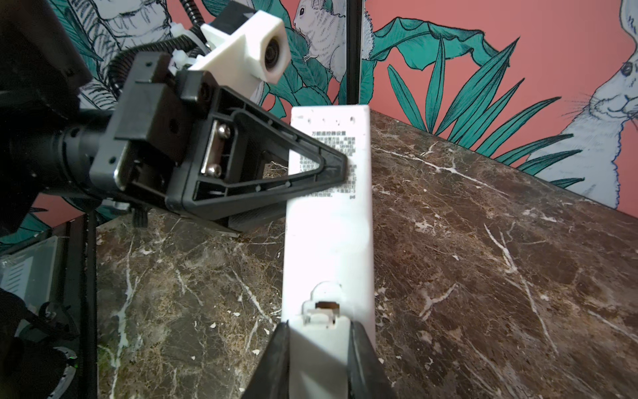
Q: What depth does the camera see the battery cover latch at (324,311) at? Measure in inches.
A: 3.8 in
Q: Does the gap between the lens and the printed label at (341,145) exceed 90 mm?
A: Yes
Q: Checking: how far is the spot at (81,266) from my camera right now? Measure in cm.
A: 37.4 cm
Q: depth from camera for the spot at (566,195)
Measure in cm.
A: 38.1 cm
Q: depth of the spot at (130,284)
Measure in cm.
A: 34.4 cm
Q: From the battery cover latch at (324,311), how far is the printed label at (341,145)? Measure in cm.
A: 8.3 cm
